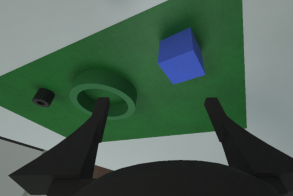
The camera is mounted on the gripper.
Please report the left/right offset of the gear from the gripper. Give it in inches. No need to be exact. 7 to the left
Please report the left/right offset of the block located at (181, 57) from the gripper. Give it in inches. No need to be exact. 1 to the right
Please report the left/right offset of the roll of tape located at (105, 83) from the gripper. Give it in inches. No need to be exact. 2 to the left
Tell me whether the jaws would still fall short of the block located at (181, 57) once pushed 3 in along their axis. No.
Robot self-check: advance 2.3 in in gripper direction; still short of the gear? Yes.
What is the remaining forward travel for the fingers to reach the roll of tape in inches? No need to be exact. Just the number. 3
